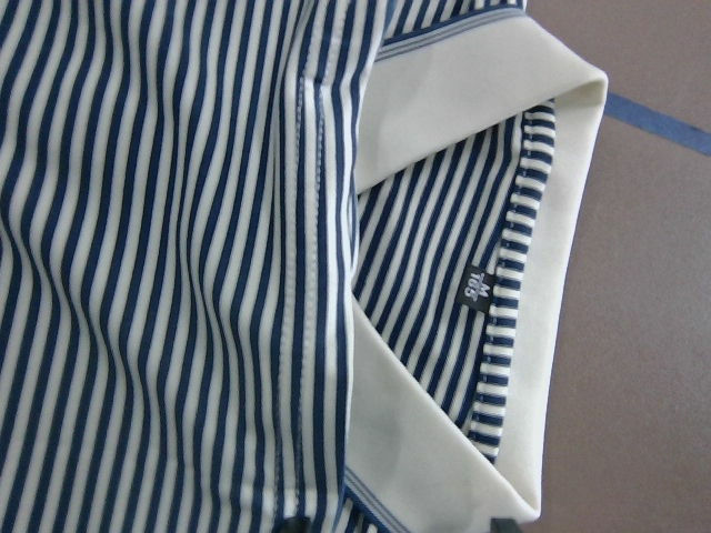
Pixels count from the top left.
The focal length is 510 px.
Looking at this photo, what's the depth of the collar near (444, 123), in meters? 0.179 m
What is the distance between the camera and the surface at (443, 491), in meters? 0.168 m
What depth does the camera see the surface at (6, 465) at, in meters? 0.145 m
